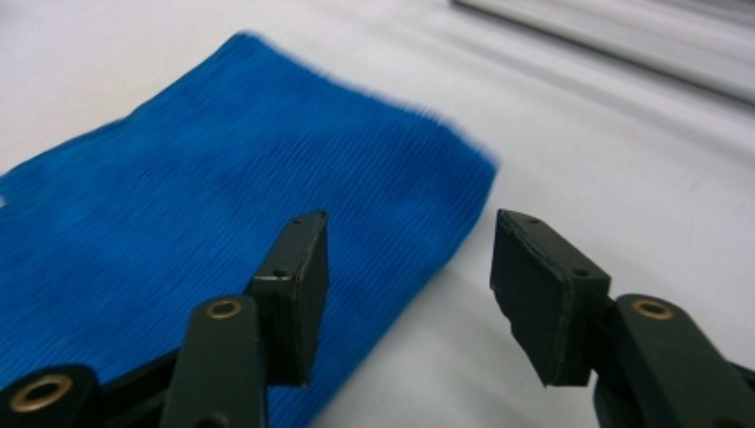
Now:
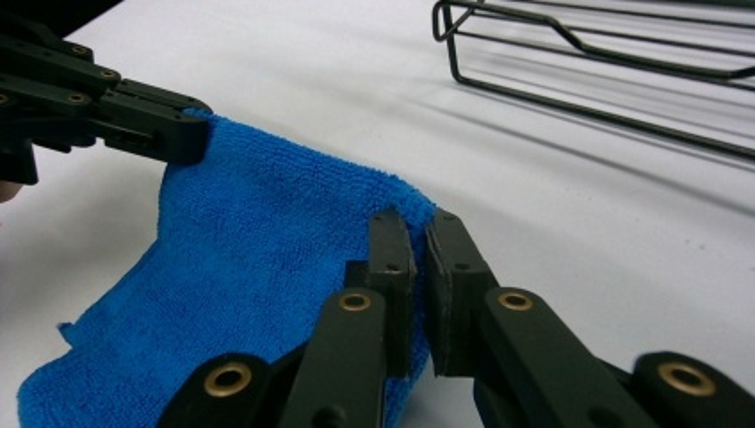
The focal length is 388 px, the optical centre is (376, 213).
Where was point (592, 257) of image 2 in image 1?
[592, 190]
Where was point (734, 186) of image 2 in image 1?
[733, 125]
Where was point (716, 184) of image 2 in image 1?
[716, 122]
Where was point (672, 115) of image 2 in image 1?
[674, 51]
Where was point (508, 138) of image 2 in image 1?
[506, 65]
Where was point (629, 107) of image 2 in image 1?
[631, 42]
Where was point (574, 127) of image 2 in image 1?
[575, 58]
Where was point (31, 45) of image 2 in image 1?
moved
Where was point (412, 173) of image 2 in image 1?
[401, 97]
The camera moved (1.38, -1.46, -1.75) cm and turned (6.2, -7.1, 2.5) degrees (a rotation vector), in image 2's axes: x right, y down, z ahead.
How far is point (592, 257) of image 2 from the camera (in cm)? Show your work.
Same point in image 1: (592, 190)
Lens distortion: small
Without the rotation = (592, 190) rotated by (-6.2, 7.1, -2.5) degrees = (659, 221)
Disparity in x = 659 - 592 = 67 px
Pixels from centre = 659 - 376 = 283 px
Depth = (focal length * move right - pixels from centre * move ahead) / disparity = (388 * 1.38 - 283 * (-1.75)) / 67 = (535.44 - (-495.25)) / 67 = 1030.69 / 67 = 15.4 cm
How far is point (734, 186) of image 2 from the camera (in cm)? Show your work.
Same point in image 1: (733, 125)
Lens distortion: small
Without the rotation = (733, 125) rotated by (-6.2, 7.1, -2.5) degrees = (820, 141)
Disparity in x = 820 - 734 = 86 px
Pixels from centre = 820 - 376 = 444 px
Depth = (focal length * move right - pixels from centre * move ahead) / disparity = (388 * 1.38 - 444 * (-1.75)) / 86 = (535.44 - (-777)) / 86 = 1312.44 / 86 = 15.3 cm
